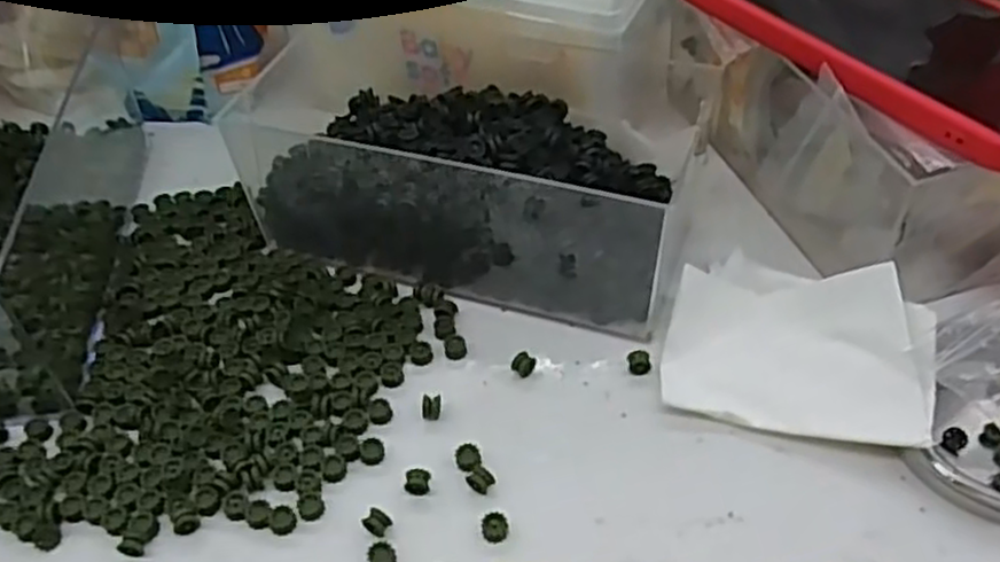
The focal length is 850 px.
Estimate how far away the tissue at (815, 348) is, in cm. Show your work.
Edges: (665, 334), (935, 358)
Physical size ≈ 9.8 cm
Size in pixels = sqrt((935 - 665)^2 + (358 - 334)^2) = 271 px
Distance = focal length * physical size / size in pixels = 850 * 9.8 / 271 = 30.7 cm
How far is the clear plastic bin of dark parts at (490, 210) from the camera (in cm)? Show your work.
Edges: (221, 134), (682, 238)
Physical size ≈ 20.1 cm
Size in pixels = sqrt((682 - 221)^2 + (238 - 134)^2) = 473 px
Distance = focal length * physical size / size in pixels = 850 * 20.1 / 473 = 36.1 cm
